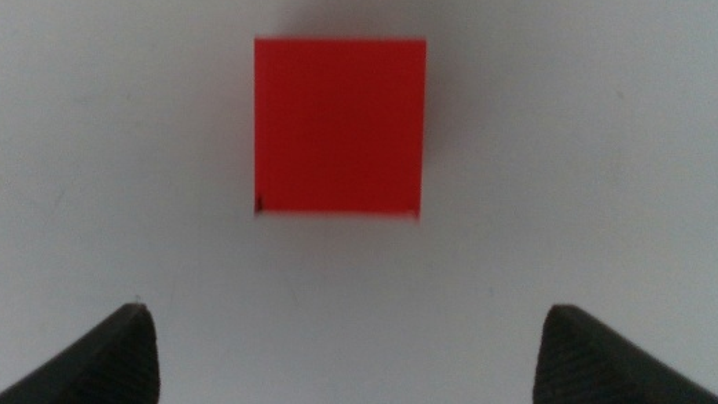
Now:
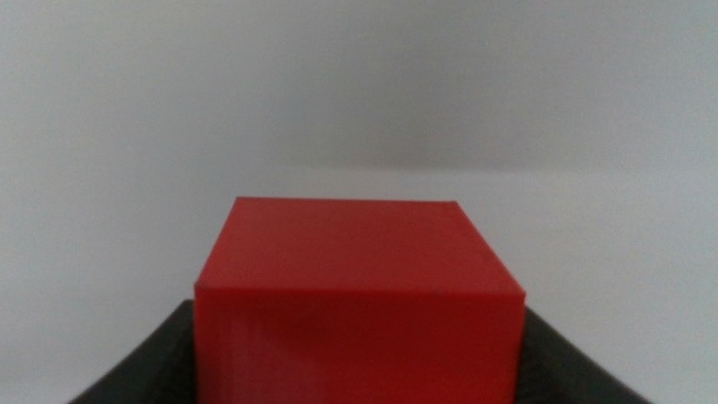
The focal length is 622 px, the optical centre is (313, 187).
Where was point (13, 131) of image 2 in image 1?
out of view
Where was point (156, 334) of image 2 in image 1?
on the gripper
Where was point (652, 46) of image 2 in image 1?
out of view
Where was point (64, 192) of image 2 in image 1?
out of view
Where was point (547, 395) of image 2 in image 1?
on the gripper
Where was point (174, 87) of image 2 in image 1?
out of view
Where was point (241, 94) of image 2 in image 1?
out of view
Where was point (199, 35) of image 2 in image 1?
out of view
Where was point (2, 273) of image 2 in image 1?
out of view
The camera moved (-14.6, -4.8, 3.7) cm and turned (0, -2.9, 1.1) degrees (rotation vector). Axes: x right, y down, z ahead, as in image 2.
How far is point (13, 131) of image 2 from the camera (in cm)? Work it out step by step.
In image 1: out of view, so can't triangulate
Depth by eye ≈ 19.7 cm
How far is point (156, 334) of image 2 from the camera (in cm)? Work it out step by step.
In image 1: it moves with the camera, so can't triangulate
Depth by eye ≈ 10.1 cm
